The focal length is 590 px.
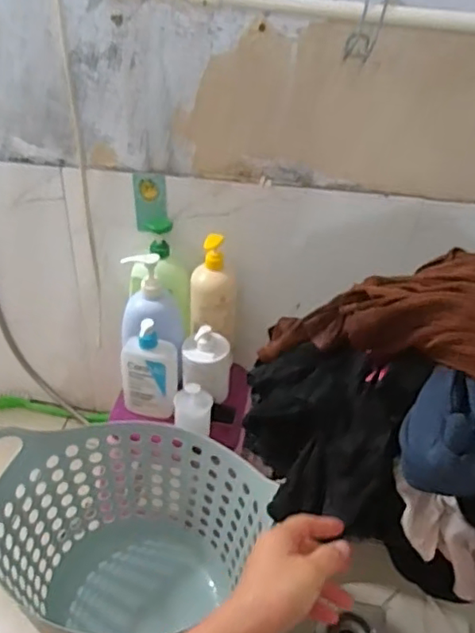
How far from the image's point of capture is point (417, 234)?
1005 mm

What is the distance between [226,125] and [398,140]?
0.26 metres

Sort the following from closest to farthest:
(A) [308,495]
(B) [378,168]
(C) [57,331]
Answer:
(A) [308,495], (B) [378,168], (C) [57,331]

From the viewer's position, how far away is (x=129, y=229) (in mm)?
1101

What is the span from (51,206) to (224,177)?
1.071 feet

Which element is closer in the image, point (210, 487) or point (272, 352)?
point (272, 352)

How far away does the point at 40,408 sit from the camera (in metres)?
1.43

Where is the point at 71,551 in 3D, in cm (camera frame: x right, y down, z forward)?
(-31.6, 44.7, 103.8)

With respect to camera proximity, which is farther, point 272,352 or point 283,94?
point 283,94

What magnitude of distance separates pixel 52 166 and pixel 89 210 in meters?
0.10

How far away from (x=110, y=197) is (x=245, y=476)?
54.3cm

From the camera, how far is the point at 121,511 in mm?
1093

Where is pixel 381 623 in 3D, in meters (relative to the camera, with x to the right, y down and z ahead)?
(0.263, 0.568, 1.047)

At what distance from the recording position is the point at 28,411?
1423 millimetres

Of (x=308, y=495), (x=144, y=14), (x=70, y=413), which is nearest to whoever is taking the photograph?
(x=308, y=495)

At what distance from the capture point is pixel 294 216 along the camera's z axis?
1.01 metres

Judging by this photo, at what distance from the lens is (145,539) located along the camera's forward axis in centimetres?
113.0

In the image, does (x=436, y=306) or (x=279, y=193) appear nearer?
(x=436, y=306)

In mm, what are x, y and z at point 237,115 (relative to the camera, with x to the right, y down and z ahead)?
(-5, -303, 958)

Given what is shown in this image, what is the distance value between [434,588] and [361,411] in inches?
7.51

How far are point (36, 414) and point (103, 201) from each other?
64.3 cm

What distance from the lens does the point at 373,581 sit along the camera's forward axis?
1.16 meters

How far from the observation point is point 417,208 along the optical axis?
99.3 cm
